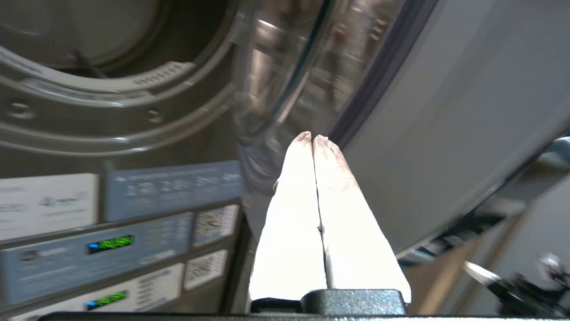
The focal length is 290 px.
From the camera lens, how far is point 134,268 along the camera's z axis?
0.559 metres

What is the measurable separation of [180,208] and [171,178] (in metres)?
0.073

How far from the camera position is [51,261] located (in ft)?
1.470

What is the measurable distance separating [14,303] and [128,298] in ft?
0.580

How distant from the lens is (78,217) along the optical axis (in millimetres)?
447

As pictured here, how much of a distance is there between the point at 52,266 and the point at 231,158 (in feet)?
1.130

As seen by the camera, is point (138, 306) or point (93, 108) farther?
point (138, 306)

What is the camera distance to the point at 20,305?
447 mm

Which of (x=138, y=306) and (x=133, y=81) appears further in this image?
(x=138, y=306)

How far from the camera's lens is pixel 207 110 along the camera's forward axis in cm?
53.5

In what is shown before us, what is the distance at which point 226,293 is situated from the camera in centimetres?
88.4

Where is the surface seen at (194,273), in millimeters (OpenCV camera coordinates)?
(-214, 258, 691)

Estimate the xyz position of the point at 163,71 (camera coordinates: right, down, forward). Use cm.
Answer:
(-20.0, -15.2, 47.9)

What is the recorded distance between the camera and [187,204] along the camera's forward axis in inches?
23.04

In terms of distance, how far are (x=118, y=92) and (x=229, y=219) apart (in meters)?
0.365

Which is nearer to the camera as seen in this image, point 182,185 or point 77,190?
point 77,190

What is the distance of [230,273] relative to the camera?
2.853 ft
